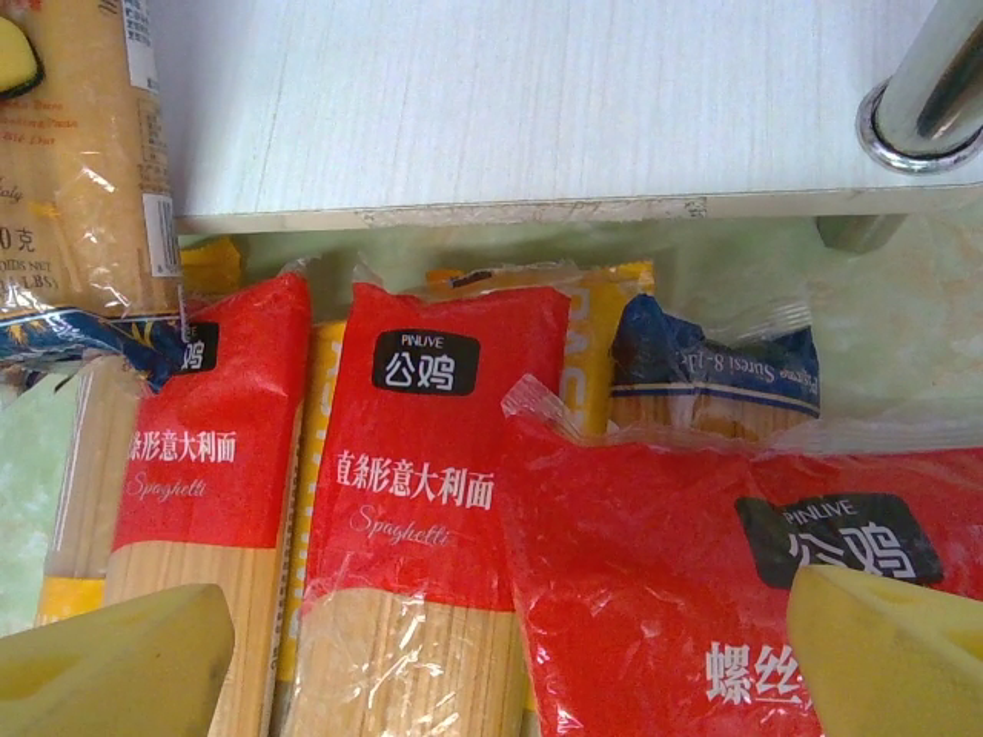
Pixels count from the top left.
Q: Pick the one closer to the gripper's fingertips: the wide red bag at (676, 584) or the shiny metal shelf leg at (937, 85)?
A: wide red bag
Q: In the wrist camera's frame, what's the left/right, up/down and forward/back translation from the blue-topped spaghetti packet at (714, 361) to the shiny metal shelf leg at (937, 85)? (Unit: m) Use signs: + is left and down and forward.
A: [-0.038, -0.066, -0.045]
